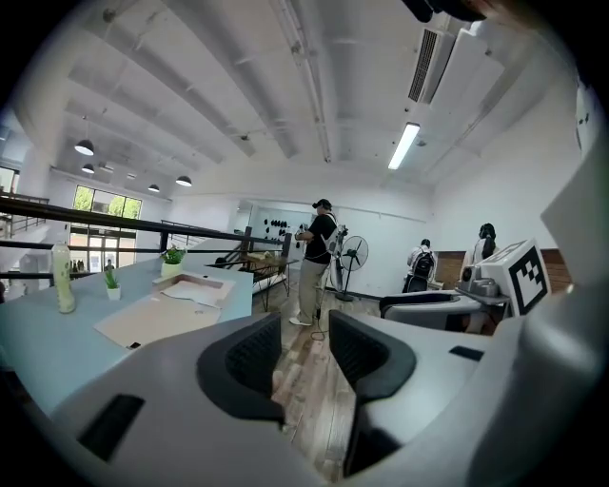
The paper at pixel (196,290) sits 1.9 feet from the camera.
The distance from the camera to the surface at (179,186) comes out to 16.9 feet.
The estimated depth of the surface at (242,224) from the camera is 20.1 feet.
In terms of distance to the camera, between the surface at (307,258) and the surface at (405,226) the larger belongs to the surface at (405,226).
In this photo, of the surface at (384,181) and the surface at (321,138), the more distant one is the surface at (384,181).
From the lens, the surface at (352,263) is about 10.7 feet away.
